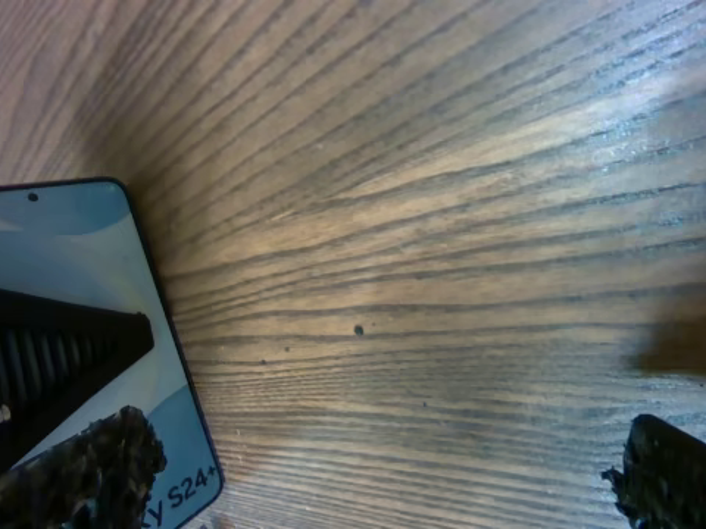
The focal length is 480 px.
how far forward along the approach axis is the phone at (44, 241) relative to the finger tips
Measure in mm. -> 95
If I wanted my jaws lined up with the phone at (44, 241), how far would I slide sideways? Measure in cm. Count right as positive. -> -13.4
